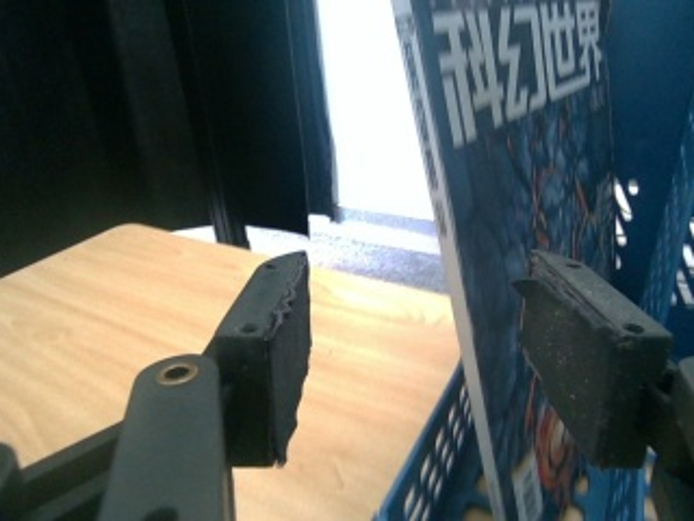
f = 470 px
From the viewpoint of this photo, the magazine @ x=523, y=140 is 0.191m away.
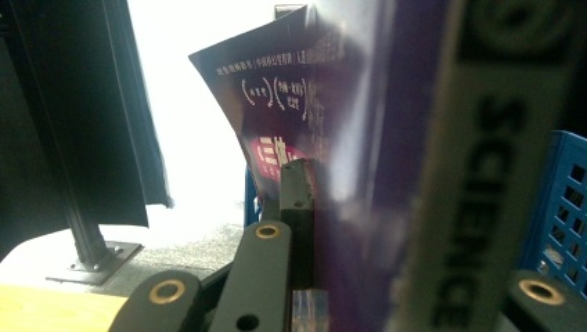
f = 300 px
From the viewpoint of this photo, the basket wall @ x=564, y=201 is 0.247m away.
